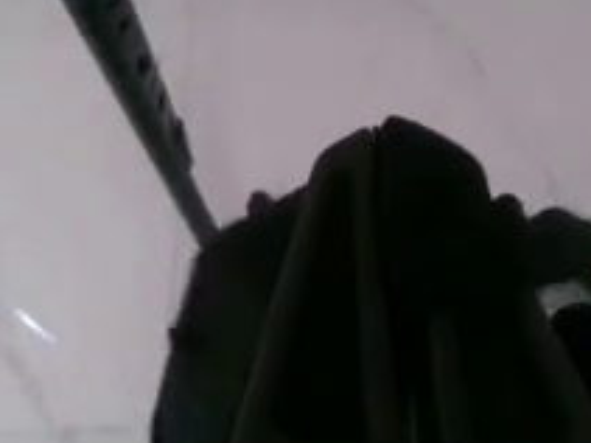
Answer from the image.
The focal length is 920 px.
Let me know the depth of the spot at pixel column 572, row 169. 1.25 meters.
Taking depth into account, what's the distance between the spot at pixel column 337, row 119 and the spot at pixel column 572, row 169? 0.34 meters.
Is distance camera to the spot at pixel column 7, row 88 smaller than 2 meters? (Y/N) Y.
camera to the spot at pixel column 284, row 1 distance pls 1.42 meters.
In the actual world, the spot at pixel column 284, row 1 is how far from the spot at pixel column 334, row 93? 0.19 meters.
